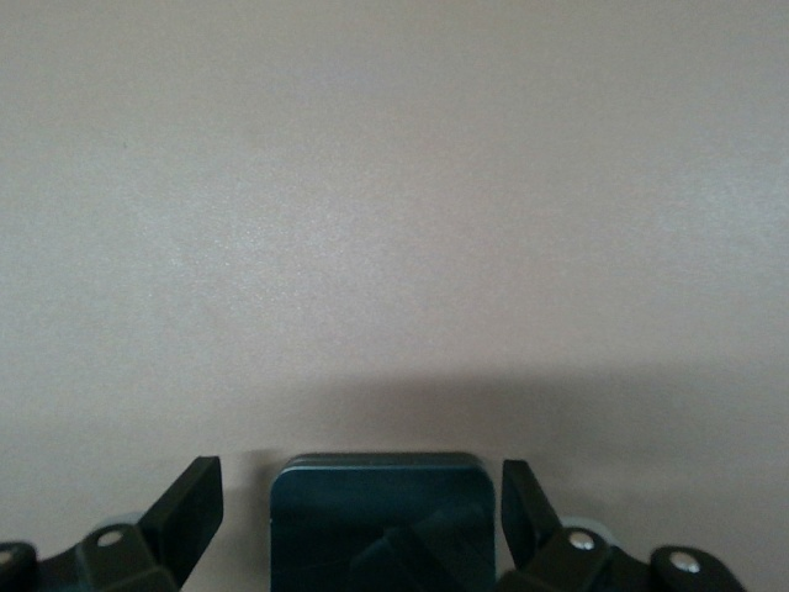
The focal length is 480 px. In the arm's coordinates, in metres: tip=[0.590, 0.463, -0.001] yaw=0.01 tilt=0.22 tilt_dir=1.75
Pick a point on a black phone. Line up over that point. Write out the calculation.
Black phone: at (384, 517)
Where the gripper would land: (366, 471)
Offset right in the image ≈ 0.006 m
Offset up in the image ≈ -0.012 m
Image right, in the arm's axes = (cos(yaw), sin(yaw)) = (cos(0.01), sin(0.01)) = (1.000, 0.010)
Image up, in the arm's axes = (-sin(yaw), cos(yaw)) = (-0.010, 1.000)
Move = offset right · image right + offset up · image up = 0.006 · (1.000, 0.010) + (-0.012) · (-0.010, 1.000) = (0.006, -0.012) m
Target = tip + move = (0.590, 0.463) + (0.006, -0.012) = (0.596, 0.451) m
Distance to move = √(0.006² + (-0.012)²) = 0.013 m
Already lined up (within 0.02 m)? 0.013 < 0.02, so yes
